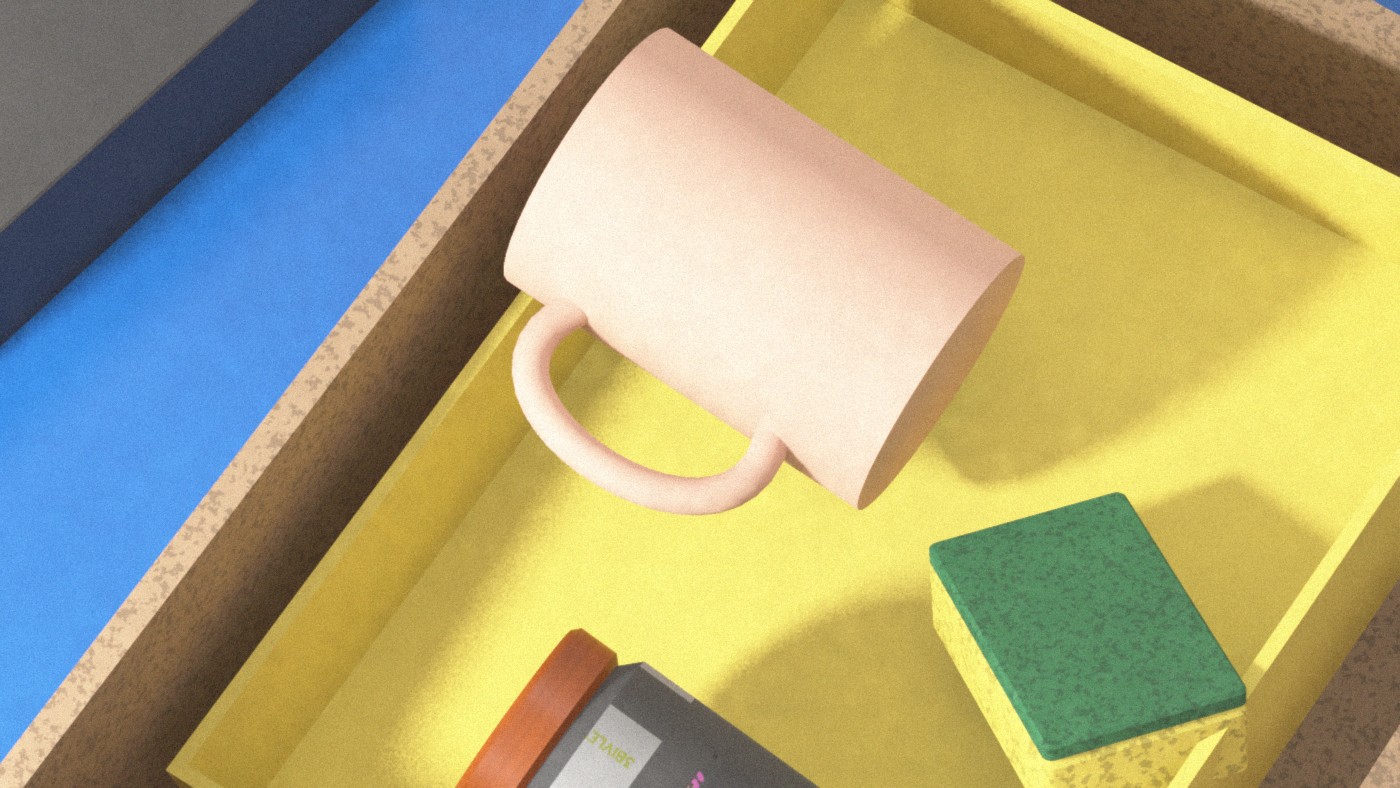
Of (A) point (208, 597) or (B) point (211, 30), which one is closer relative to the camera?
(A) point (208, 597)

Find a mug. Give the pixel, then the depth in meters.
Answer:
(748, 283), 1.357 meters

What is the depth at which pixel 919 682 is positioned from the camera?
1405 millimetres

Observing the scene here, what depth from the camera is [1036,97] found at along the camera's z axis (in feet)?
4.841

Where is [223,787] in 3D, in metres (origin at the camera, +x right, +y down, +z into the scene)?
(-0.125, 0.104, 1.383)

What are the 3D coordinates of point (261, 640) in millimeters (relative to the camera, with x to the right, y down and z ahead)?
(-121, 68, 1450)

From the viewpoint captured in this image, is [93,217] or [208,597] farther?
[93,217]

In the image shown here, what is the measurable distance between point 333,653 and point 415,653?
0.025 meters

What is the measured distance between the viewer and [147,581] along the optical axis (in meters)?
1.355

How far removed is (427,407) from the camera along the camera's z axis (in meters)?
1.473

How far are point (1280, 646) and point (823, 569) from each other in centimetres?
14.5

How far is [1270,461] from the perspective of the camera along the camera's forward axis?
1.412 metres

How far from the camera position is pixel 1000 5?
1.447 meters

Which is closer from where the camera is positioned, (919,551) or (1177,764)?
(1177,764)

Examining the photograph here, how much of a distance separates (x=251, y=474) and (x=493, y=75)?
0.228m

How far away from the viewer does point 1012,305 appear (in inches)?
57.03

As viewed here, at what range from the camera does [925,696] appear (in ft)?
4.603

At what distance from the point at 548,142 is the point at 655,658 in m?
0.145
